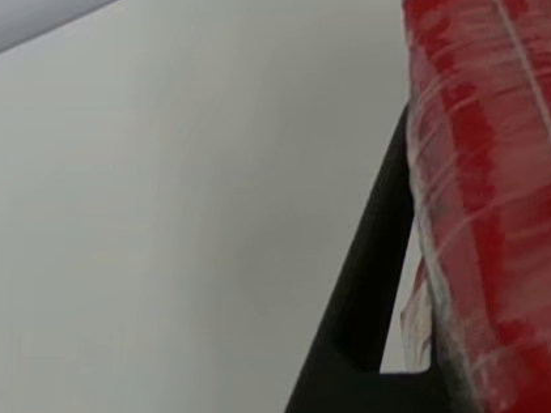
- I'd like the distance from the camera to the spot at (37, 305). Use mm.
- 364 mm
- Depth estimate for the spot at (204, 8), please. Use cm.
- 38.7 cm
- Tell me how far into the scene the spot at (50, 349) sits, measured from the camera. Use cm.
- 35.4 cm
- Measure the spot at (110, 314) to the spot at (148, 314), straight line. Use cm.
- 1.6 cm
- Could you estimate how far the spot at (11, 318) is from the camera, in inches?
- 14.4 in
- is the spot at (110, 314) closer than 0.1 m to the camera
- No
